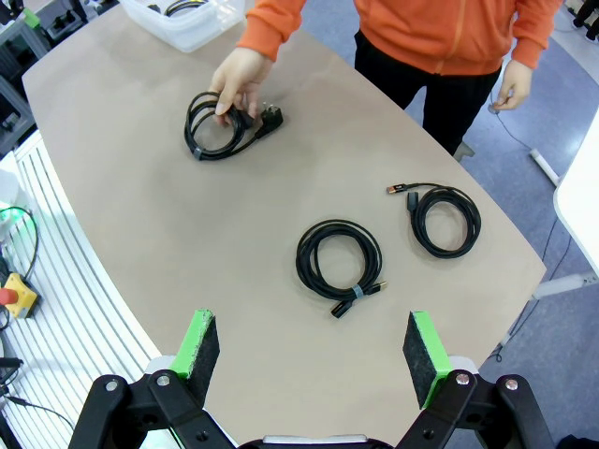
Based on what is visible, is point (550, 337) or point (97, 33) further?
point (550, 337)

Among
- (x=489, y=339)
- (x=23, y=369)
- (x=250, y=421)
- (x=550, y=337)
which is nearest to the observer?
(x=250, y=421)

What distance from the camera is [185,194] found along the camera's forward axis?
539 mm

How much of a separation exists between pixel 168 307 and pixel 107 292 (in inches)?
9.69

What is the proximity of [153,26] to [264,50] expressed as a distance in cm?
32.1

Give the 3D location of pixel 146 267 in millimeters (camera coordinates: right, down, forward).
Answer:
(-246, 56, 502)

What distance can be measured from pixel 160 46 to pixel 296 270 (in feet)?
1.918

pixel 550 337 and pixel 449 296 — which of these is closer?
pixel 449 296

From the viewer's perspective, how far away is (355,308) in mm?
499

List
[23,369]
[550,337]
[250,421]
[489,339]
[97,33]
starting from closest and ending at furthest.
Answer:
1. [250,421]
2. [489,339]
3. [23,369]
4. [97,33]
5. [550,337]

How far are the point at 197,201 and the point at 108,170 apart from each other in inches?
7.76

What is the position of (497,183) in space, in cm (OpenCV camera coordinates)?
(105.1, -26.1, 157.3)

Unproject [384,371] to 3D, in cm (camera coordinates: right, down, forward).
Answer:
(12.8, 21.1, 47.2)

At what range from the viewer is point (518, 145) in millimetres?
1644

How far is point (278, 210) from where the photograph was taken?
0.537 metres

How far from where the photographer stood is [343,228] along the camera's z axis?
51.8 cm

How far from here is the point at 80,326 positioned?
0.604m

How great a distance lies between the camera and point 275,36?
19.34 inches

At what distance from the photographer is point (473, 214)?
52.3 centimetres

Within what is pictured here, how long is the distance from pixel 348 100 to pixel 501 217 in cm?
36.2

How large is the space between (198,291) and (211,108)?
12.86 inches

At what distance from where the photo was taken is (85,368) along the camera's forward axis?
0.580m

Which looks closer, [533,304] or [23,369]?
[23,369]
